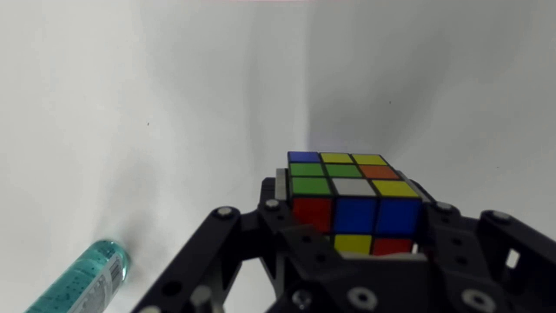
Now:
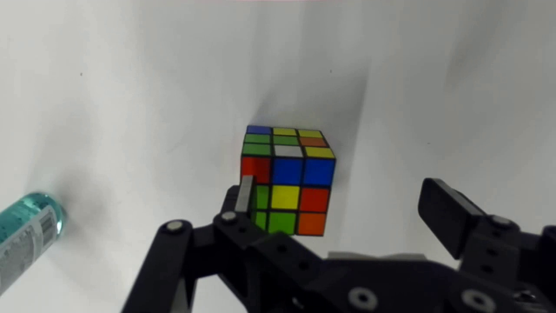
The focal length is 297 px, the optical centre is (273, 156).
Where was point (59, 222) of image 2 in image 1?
[124, 268]
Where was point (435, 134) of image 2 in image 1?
[503, 154]
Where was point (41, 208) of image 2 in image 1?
[109, 256]
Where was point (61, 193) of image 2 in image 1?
[126, 239]
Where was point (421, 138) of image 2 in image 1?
[488, 159]
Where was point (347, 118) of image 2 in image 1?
[408, 145]
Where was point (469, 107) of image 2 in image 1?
[538, 123]
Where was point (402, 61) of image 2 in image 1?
[462, 83]
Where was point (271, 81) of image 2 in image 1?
[329, 115]
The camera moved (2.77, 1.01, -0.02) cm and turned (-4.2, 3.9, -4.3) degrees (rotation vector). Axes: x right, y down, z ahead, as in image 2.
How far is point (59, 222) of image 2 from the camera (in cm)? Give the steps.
In image 1: (124, 268)
Lens distortion: small
With the camera's turn undone = (124, 268) rotated by (4.2, -3.9, 4.3) degrees = (94, 235)
Disparity in x = 94 - 59 = 35 px
Pixels from centre = 94 - 273 = -179 px
Depth = (focal length * move right - pixels from centre * move ahead) / disparity = (297 * 2.77 - (-179) * (-0.02)) / 35 = (822.69 - 3.58) / 35 = 819.11 / 35 = 23.4 cm
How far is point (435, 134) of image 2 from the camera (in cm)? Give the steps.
In image 1: (503, 154)
Lens distortion: small
With the camera's turn undone = (503, 154) rotated by (4.2, -3.9, 4.3) degrees = (473, 149)
Disparity in x = 473 - 435 = 38 px
Pixels from centre = 473 - 273 = 200 px
Depth = (focal length * move right - pixels from centre * move ahead) / disparity = (297 * 2.77 - 200 * (-0.02)) / 38 = (822.69 - (-4)) / 38 = 826.69 / 38 = 21.8 cm
